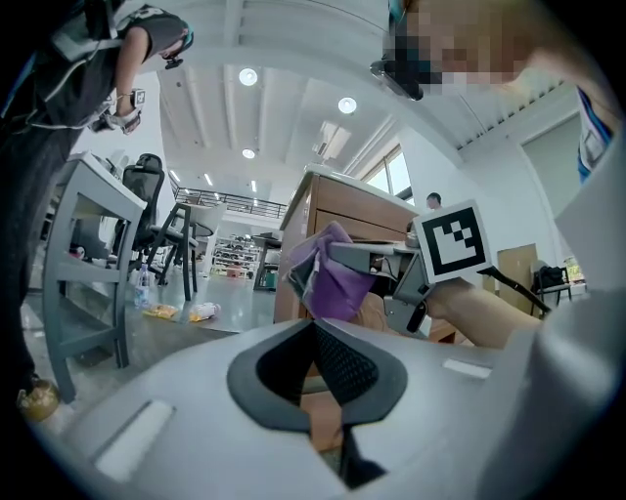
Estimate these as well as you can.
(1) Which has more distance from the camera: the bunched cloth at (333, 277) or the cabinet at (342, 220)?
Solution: Farther: the cabinet
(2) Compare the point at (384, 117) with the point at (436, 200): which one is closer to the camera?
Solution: The point at (436, 200) is closer to the camera.
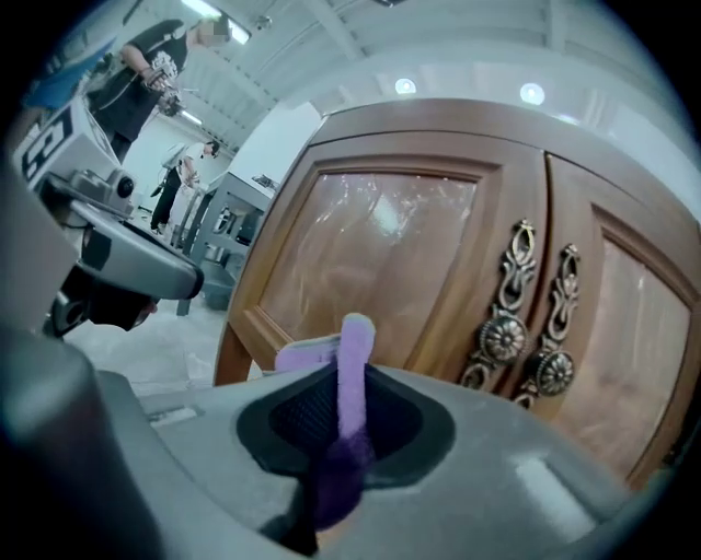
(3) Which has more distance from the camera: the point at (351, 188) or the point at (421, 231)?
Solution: Farther: the point at (351, 188)
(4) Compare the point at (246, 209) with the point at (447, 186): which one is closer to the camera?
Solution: The point at (447, 186) is closer to the camera.
